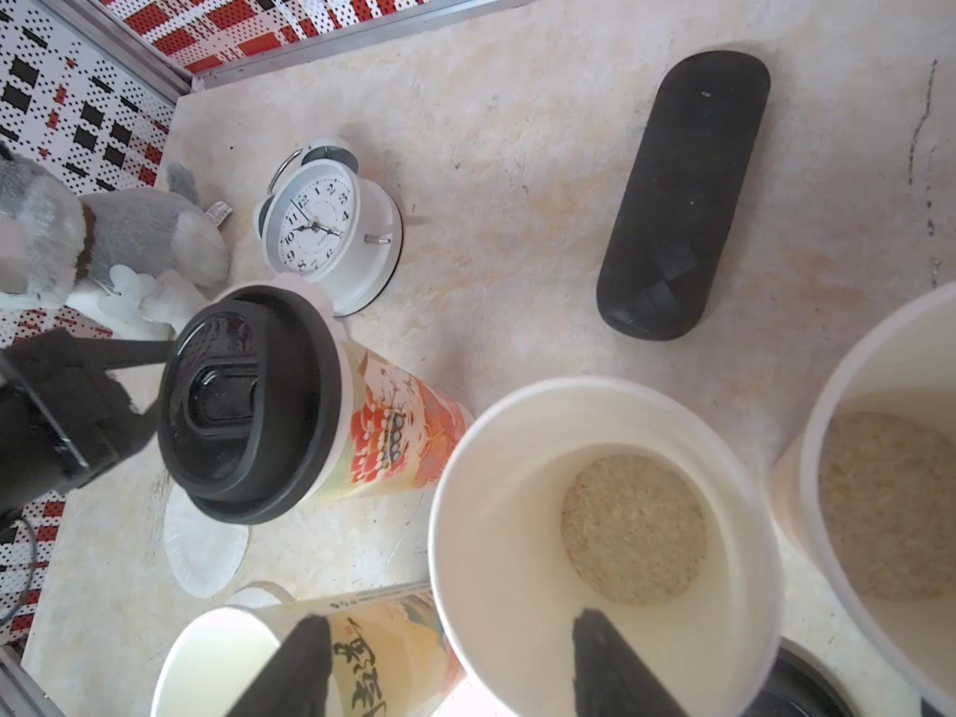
If this image were split down the middle into two tiles, which tile would lack the black lid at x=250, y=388, right or left?
Answer: Right.
Which half, top or bottom, does the white clock occupy after the frame is given a three-quarter turn clockwise?
Answer: Bottom.
Would the black lid survive a crop that discards everything to the right of the gripper?
Answer: Yes.
If a radar at the camera scanned the scene, which of the black lid or the white clock would give the shorter echo delay?
Answer: The black lid.
If the gripper swept sideways toward the white clock, which of its sides, right or left, would the gripper reach last, as seen from the camera?
Answer: Left.
If the white clock and the black lid were slid sideways until both sat on one line of sight from the camera, which would be hidden behind the other, the white clock or the black lid?
Answer: The white clock.
